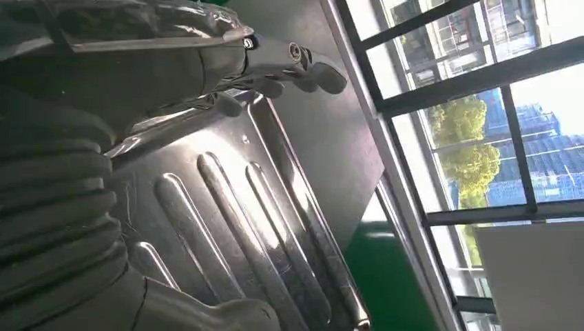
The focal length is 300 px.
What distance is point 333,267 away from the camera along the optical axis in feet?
1.017

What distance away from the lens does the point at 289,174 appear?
11.52 inches

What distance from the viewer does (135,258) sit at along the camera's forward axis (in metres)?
0.169
